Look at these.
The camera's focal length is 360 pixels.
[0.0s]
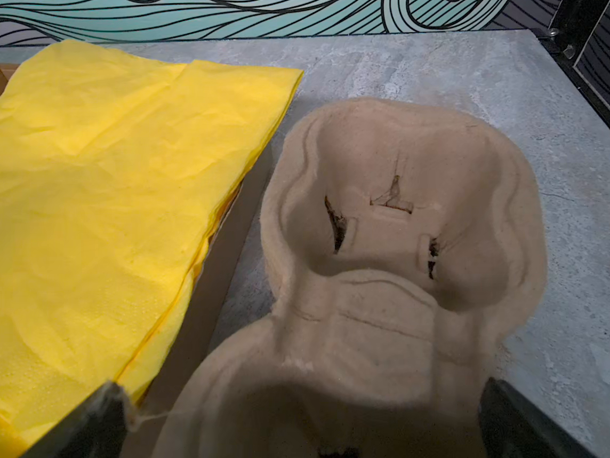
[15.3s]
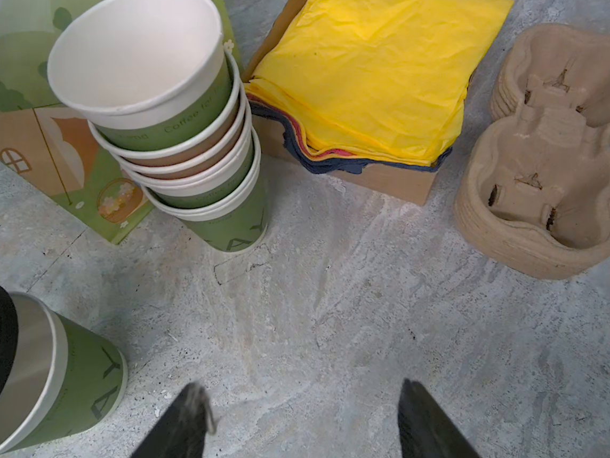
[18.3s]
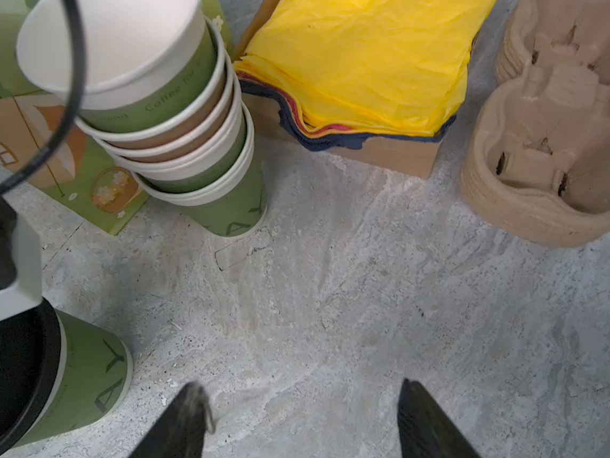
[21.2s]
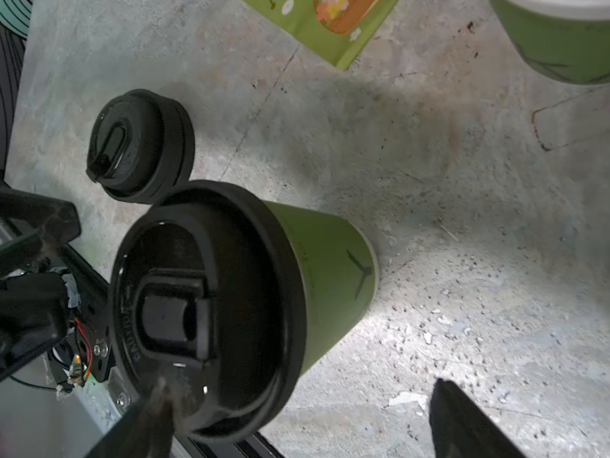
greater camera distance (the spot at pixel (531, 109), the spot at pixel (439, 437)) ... The spot at pixel (531, 109)
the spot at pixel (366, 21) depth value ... 20.1 centimeters
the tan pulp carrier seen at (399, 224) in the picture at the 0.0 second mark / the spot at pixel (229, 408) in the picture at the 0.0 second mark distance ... 11.5 centimeters
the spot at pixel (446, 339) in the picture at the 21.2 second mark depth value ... 19.9 centimeters
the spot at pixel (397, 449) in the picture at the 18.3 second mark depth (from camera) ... 27.1 centimeters
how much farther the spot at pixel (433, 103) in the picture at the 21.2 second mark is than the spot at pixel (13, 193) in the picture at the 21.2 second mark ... 5.8 centimeters
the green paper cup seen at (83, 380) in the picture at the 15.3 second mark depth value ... 24.2 centimeters
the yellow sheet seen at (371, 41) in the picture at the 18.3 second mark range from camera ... 34.5 centimeters
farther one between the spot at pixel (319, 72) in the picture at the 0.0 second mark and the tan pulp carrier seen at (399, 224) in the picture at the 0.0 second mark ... The spot at pixel (319, 72) in the picture at the 0.0 second mark
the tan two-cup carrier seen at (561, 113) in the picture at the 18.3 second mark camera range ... 27.4 centimeters
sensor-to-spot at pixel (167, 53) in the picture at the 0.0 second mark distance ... 36.4 centimeters
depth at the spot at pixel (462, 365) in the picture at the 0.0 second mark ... 11.0 centimeters
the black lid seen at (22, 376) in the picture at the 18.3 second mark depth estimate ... 19.9 centimeters
